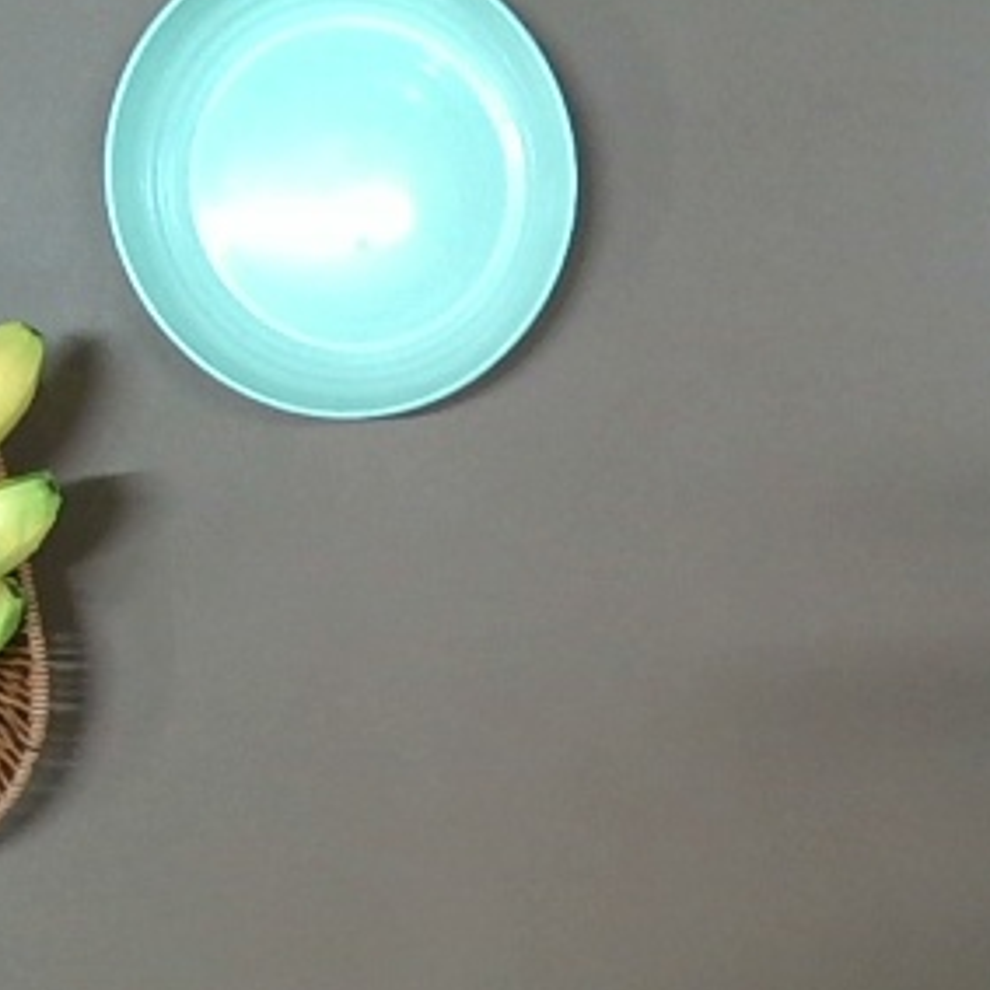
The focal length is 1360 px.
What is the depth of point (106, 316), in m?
0.60
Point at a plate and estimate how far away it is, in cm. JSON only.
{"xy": [337, 155], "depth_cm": 58.3}
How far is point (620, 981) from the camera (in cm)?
65.8
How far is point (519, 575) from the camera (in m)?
0.62
